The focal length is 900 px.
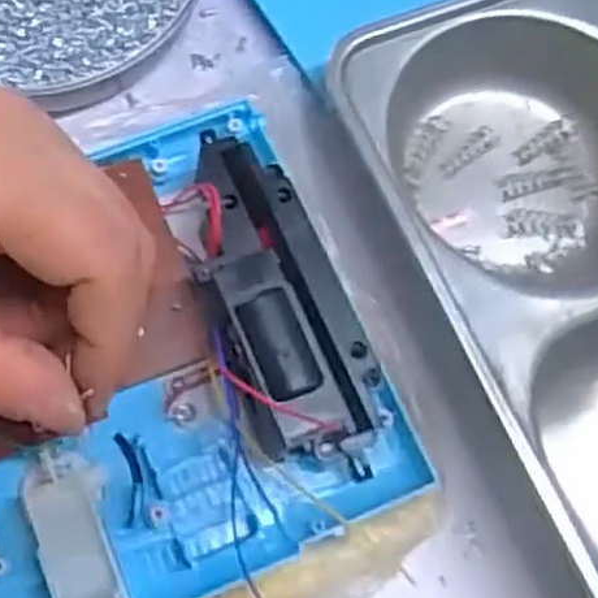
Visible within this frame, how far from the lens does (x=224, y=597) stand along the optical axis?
0.25 metres

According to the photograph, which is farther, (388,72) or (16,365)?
(388,72)

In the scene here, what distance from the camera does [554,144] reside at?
341mm

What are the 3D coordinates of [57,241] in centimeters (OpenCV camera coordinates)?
(-5.5, -1.3, 20.0)

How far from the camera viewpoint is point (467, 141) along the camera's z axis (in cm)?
33.7

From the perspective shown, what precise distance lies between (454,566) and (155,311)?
124 mm

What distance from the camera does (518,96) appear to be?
33.9 centimetres

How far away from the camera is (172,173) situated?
0.29 meters

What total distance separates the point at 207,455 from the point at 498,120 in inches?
6.53

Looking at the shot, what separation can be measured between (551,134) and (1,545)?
23.5 centimetres

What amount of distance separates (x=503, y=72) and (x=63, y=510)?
216mm

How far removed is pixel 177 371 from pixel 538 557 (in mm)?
129

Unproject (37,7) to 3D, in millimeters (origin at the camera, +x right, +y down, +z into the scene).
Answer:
(-100, -112, 324)

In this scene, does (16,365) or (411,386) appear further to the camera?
(411,386)

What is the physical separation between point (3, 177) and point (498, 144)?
0.661 feet

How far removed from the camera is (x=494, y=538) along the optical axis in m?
0.31

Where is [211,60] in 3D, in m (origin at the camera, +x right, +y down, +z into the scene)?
(-0.034, -0.092, 0.337)

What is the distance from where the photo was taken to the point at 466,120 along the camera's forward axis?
33.8 cm

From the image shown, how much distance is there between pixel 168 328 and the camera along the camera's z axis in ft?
0.89

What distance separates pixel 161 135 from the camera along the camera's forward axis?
0.936 feet
